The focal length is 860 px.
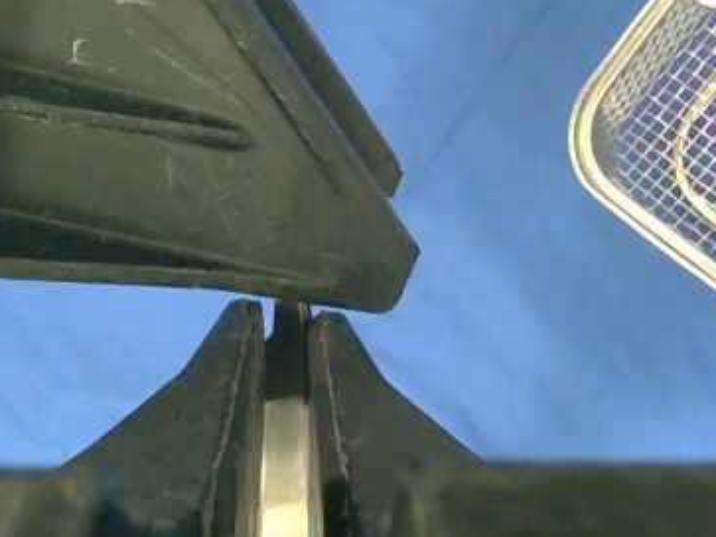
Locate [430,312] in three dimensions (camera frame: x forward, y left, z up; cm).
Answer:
(34.8, -2.9, -1.7)

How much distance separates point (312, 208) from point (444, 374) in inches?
8.98

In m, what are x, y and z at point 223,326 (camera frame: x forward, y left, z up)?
(0.130, 0.021, -0.009)

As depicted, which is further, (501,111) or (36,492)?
(501,111)

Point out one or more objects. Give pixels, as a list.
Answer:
- thin flat steel instrument (286, 532)

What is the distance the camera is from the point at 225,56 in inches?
4.49

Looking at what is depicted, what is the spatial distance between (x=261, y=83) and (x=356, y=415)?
49mm

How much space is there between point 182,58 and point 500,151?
239 mm

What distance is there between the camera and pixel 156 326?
0.393 meters

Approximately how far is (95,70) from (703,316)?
258 mm

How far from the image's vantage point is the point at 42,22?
109 mm

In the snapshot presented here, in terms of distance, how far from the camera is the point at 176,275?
12.4 cm

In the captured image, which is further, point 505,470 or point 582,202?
point 582,202

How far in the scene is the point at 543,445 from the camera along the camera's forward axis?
1.087 feet

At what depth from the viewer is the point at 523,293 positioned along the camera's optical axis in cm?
33.5

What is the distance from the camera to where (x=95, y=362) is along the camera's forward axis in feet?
1.329

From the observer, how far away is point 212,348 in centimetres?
11.9

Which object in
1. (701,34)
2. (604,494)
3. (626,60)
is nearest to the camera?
(604,494)
